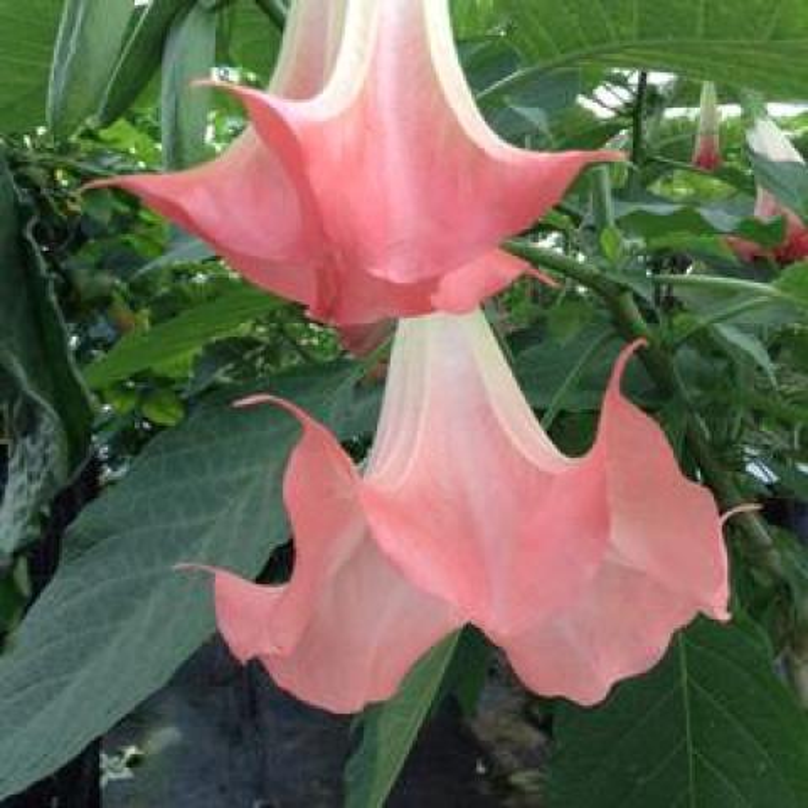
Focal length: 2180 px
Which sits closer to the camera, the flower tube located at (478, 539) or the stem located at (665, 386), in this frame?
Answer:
The flower tube.
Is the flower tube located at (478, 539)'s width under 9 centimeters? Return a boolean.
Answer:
False
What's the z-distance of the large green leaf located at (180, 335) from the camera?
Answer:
92.6 centimeters.
